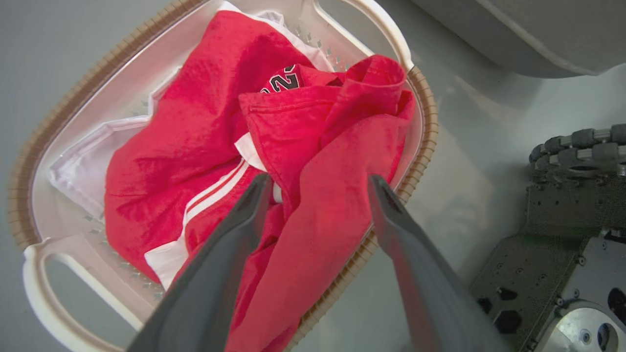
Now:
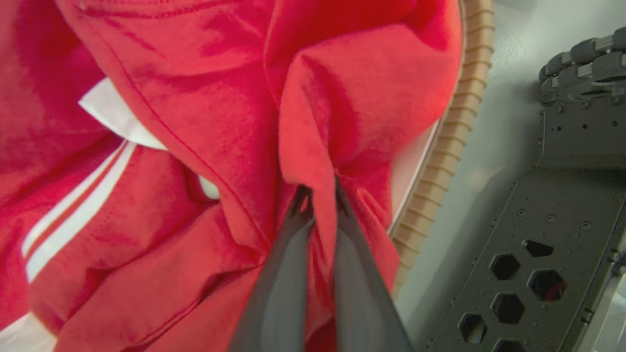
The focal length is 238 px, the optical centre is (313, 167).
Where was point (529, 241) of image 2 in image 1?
[502, 288]
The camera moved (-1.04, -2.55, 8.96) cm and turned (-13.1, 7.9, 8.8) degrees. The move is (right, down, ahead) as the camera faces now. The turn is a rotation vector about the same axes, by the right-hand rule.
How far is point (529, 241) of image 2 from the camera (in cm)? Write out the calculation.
In image 1: (502, 288)
Lens distortion: too large to triangulate
Depth by eye ≈ 19.4 cm
